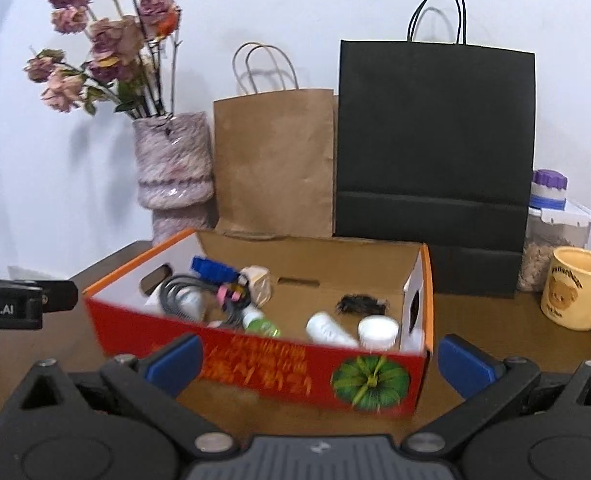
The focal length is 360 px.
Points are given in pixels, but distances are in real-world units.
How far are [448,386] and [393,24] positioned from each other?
1.623ft

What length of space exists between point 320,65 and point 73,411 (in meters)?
0.562

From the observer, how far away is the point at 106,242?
786mm

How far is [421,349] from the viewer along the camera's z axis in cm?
23.5

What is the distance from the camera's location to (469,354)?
0.336 feet

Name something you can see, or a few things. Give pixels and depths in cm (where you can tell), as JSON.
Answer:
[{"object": "white capped bottle", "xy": [331, 330], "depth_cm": 33.6}, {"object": "green label", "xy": [259, 322]}, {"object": "open red-and-orange cardboard box", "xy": [272, 367], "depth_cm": 26.7}, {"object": "white round-lidded jar", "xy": [377, 330], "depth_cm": 34.7}]

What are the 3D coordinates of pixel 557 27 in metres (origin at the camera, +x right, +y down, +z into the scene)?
(0.398, -0.339, 0.376)

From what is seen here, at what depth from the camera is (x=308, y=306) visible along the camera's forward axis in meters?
0.436

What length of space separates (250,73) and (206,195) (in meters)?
0.218

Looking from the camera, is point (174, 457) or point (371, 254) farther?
point (371, 254)

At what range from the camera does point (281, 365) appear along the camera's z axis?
0.263 meters

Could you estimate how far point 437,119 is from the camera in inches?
15.61

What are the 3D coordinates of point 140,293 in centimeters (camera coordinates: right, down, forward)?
(-18.4, 6.2, 39.5)

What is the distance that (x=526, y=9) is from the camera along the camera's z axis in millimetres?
385

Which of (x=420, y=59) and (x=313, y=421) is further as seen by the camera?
(x=420, y=59)

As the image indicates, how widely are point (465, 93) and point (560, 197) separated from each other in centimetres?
18.6

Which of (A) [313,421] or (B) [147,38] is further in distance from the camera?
(B) [147,38]

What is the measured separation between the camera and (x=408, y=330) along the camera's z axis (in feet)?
1.082
